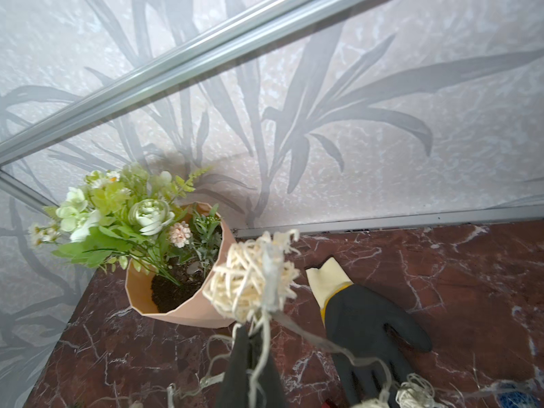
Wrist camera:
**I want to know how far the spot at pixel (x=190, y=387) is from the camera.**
421 mm.

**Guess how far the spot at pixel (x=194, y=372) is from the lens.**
434 mm.

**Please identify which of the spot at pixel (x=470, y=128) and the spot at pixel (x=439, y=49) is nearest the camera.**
The spot at pixel (x=439, y=49).

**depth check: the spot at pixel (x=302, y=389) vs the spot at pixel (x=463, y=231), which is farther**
The spot at pixel (x=463, y=231).

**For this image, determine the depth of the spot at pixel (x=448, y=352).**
346 mm.

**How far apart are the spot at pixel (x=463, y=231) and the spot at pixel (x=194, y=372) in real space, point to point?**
546 mm.

